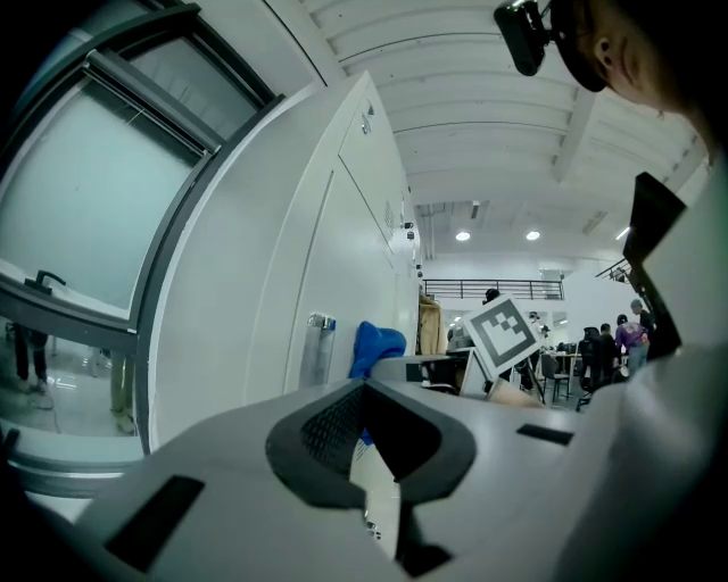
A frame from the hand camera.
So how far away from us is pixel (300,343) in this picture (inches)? Approximately 4.9 inches
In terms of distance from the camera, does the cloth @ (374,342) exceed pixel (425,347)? No
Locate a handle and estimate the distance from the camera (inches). (319,348), 5.7 inches
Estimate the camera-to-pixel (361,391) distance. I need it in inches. Approximately 3.9 inches
